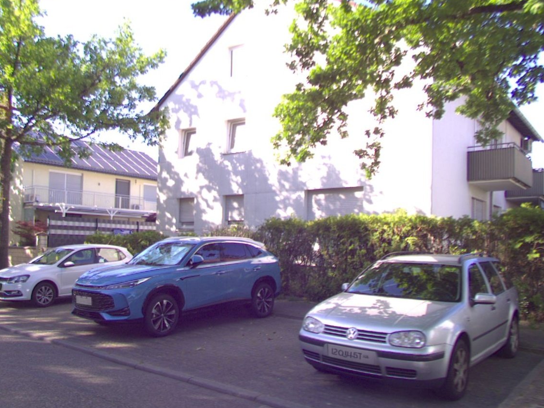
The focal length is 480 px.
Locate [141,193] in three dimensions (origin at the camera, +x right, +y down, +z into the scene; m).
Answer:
(-9.77, -0.75, 35.06)

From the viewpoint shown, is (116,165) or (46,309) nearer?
(46,309)

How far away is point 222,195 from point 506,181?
927cm

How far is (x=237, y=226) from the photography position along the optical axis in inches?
648

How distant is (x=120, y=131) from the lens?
48.3 ft

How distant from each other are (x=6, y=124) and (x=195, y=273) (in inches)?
299

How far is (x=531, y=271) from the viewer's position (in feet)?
30.9

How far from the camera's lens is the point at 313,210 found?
15674mm

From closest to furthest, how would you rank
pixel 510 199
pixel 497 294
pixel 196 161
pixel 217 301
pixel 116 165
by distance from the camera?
pixel 497 294, pixel 217 301, pixel 196 161, pixel 510 199, pixel 116 165

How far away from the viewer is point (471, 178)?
53.9ft

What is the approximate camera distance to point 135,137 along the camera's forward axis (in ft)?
49.6

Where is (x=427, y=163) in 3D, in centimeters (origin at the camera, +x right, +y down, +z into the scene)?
(416, -104, 1360)

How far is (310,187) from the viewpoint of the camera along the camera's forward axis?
15.6 m

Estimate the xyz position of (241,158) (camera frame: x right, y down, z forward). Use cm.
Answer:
(-113, -156, 1733)

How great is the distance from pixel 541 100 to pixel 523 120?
13.7 meters

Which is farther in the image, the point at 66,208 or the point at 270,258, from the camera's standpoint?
the point at 66,208

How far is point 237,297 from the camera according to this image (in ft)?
30.4

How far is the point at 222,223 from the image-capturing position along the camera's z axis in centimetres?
1767

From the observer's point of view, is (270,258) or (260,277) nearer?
(260,277)

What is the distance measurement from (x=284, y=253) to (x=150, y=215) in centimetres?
2047

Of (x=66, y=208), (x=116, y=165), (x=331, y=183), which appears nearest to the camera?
(x=331, y=183)

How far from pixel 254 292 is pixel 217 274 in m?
1.27

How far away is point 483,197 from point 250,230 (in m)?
9.38
